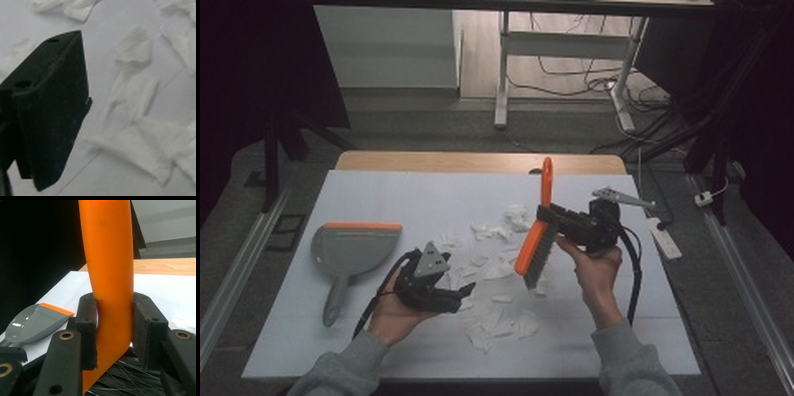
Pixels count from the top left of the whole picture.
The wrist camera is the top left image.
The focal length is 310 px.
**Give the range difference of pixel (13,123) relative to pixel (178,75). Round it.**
approx. -12 cm

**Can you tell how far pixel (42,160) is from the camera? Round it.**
approx. 8 cm

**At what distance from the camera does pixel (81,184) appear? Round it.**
approx. 19 cm

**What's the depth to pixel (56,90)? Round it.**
approx. 9 cm

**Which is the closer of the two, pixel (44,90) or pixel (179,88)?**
pixel (44,90)

